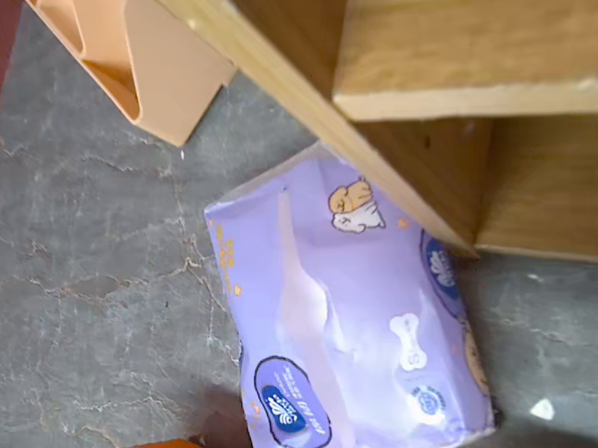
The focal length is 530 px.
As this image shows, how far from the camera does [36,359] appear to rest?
408 millimetres

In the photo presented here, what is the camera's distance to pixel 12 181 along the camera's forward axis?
1.555 feet

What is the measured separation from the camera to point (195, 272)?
34.7 centimetres

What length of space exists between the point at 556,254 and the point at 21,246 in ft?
1.352

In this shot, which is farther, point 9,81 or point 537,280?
point 9,81

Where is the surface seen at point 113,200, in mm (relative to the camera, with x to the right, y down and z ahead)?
(-144, -16, 401)

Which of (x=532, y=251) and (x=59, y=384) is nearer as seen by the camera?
(x=532, y=251)

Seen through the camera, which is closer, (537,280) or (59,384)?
(537,280)

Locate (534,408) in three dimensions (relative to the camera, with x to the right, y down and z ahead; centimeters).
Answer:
(10.5, 7.8, 23.7)

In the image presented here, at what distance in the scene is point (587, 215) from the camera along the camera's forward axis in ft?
0.749

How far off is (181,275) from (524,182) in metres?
0.215

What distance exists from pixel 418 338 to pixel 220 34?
154 millimetres

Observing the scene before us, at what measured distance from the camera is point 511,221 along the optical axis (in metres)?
0.242

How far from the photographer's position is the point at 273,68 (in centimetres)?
10.2

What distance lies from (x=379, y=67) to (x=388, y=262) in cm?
12.2

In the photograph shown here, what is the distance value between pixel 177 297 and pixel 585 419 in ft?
0.793

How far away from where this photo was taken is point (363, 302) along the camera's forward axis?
221 millimetres

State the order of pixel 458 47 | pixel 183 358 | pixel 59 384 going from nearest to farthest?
1. pixel 458 47
2. pixel 183 358
3. pixel 59 384

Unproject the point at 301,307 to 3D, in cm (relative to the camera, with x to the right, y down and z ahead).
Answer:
(0.0, 3.5, 22.9)

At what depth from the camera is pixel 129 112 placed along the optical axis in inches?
13.71

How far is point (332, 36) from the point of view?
11.4cm

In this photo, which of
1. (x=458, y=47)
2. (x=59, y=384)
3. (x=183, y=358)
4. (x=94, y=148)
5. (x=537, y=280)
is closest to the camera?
(x=458, y=47)

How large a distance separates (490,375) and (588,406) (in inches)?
1.60
